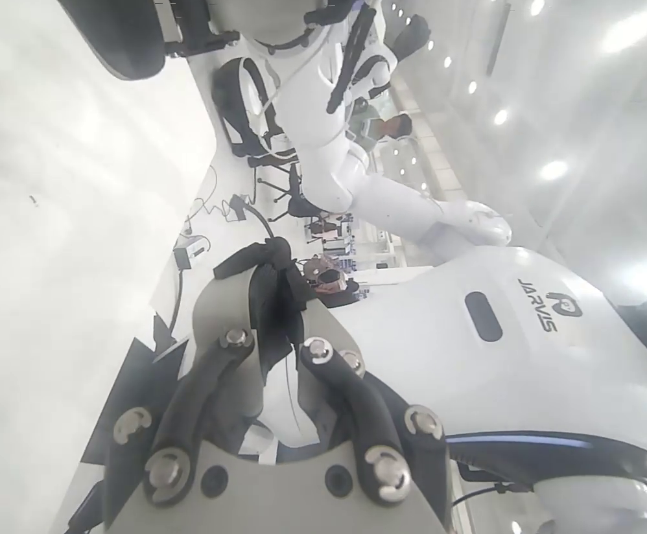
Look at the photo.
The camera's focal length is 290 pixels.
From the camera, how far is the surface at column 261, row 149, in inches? 103.4 inches
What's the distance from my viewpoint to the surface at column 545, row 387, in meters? 0.332 meters
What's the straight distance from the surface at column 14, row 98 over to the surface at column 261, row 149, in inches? 100.4 inches
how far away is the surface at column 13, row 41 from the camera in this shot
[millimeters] 263 millimeters
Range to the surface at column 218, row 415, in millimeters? 74 millimeters
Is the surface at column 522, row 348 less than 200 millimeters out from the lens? no
